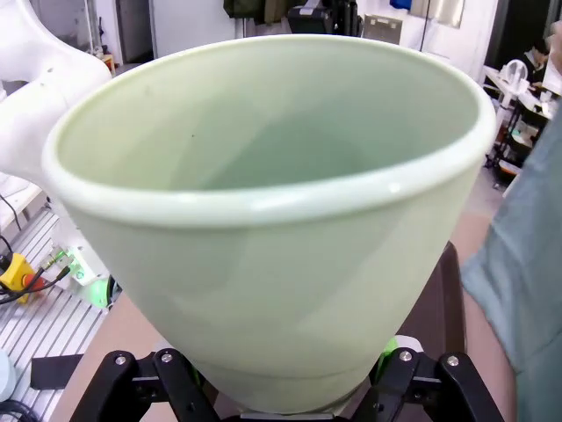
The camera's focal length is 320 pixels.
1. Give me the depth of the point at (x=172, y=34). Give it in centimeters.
326.4
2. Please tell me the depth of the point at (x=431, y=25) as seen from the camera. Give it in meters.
2.747
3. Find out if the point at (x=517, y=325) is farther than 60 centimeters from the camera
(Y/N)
N
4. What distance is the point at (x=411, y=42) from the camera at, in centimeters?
293.2
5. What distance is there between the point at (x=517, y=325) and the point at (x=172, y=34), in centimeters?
413.2
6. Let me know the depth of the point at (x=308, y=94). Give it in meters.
0.110
